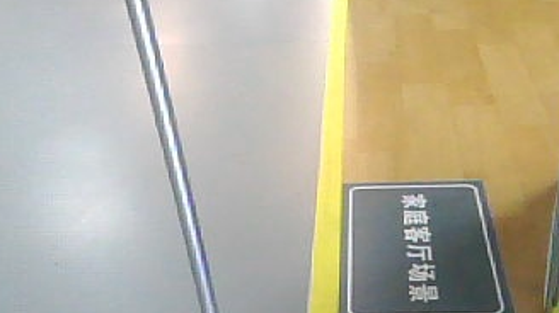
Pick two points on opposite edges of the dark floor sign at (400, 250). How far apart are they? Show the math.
True size ≈ 28.8 cm
Edge pixels: (345, 250), (496, 250)
Size in the image = 496 - 345 = 151 px
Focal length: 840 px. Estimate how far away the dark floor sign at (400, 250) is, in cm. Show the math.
Depth = focal length · true size / size in the image = 840 · 28.8 / 151 = 160.2 cm
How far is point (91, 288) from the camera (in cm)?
153.8
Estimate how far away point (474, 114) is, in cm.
205.0
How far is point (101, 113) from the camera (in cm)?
211.1
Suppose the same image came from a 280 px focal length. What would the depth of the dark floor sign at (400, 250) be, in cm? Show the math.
Depth = focal length · true size / size in the image = 280 · 28.8 / 151 = 53.4 cm
